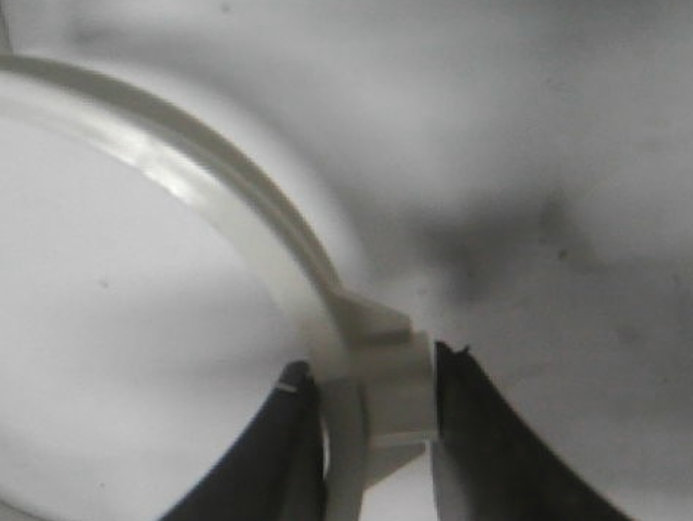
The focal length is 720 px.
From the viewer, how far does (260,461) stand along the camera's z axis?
8.5 cm

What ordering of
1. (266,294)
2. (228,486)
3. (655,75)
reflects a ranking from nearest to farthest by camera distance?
1. (228,486)
2. (655,75)
3. (266,294)

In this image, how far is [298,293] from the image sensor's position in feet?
0.342

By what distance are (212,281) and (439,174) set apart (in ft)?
0.172

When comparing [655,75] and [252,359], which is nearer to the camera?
[655,75]

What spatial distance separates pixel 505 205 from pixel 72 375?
10.2cm

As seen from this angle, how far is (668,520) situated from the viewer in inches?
6.03

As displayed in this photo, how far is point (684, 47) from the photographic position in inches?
4.78

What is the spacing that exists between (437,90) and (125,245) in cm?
7.2

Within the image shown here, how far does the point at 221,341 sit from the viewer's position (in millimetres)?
156

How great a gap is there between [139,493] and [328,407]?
8.4 centimetres

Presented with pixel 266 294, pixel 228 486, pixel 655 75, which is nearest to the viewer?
pixel 228 486

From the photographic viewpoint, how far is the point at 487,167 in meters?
0.134

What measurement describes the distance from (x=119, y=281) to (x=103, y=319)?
0.033 feet

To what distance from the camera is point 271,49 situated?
0.436ft

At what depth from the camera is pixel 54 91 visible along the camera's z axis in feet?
0.320

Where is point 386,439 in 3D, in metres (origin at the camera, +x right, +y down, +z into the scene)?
(0.006, 0.027, 0.111)

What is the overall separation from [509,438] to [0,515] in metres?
0.132

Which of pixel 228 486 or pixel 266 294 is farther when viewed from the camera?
pixel 266 294

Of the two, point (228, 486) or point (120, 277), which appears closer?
point (228, 486)

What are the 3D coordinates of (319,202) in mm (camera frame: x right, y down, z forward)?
(-5, -11, 142)

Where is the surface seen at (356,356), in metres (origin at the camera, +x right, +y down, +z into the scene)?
(0.001, 0.014, 0.110)

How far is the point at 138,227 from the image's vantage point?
15.0cm
